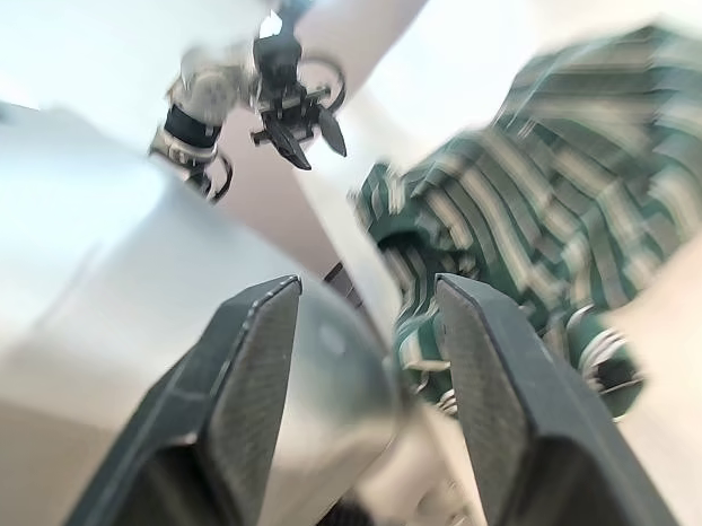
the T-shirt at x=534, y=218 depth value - 257 millimeters
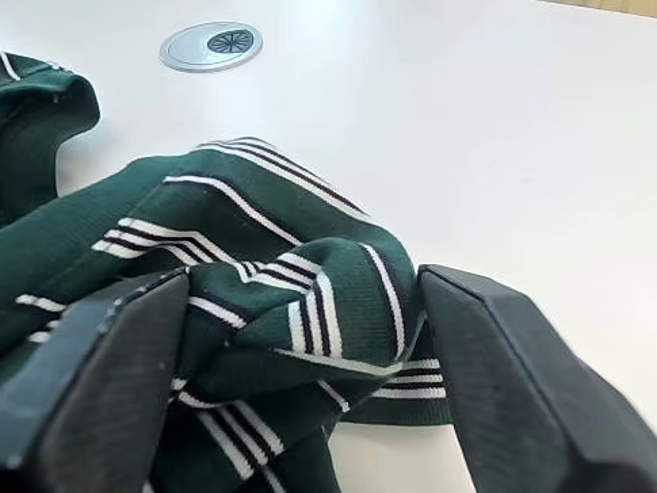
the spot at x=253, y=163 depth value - 110 millimeters
